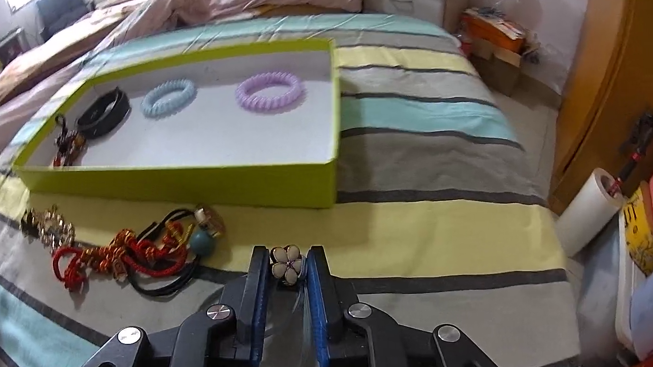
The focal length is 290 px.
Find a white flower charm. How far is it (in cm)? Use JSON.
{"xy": [286, 259], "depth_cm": 11.6}
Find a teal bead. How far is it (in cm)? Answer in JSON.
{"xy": [202, 244], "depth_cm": 13.6}
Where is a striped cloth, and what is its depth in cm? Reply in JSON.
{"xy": [438, 227], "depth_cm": 13.4}
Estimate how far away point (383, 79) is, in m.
0.231
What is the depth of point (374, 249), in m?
0.133
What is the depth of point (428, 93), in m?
0.211
